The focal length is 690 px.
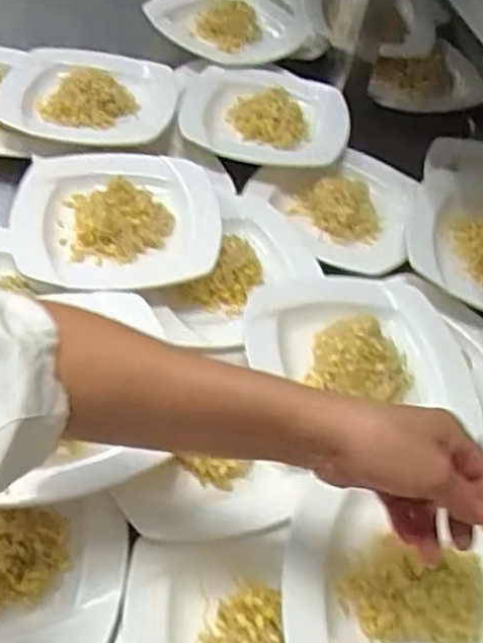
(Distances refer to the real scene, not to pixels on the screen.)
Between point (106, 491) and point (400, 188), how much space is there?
51.4cm

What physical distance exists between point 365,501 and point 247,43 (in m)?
0.70

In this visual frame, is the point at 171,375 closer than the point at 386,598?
Yes

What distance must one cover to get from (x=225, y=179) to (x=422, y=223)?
0.23 metres

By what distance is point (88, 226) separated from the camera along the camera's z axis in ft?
2.18

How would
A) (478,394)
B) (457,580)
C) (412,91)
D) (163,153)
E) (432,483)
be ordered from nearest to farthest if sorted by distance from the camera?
1. (432,483)
2. (457,580)
3. (478,394)
4. (163,153)
5. (412,91)

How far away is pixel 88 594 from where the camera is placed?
1.624 ft

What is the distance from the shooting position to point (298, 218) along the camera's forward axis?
0.80 m

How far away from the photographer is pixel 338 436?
374 millimetres

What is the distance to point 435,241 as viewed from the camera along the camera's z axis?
755 mm

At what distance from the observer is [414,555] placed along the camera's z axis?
48.2cm

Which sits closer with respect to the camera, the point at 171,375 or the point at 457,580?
the point at 171,375

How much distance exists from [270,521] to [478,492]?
7.41 inches

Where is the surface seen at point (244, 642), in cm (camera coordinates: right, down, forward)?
(0.2, 22.2, 46.7)

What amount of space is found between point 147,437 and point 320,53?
757 mm

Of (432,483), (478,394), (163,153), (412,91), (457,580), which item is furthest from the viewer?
(412,91)

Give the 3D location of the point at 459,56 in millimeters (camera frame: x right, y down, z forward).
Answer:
(317, -386, 1022)

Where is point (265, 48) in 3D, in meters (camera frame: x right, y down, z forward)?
(0.034, -0.384, 0.980)

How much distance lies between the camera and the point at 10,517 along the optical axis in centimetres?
49.5

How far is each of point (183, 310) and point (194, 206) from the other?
0.400ft

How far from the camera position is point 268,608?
1.579ft

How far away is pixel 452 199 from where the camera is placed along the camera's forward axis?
75.8cm
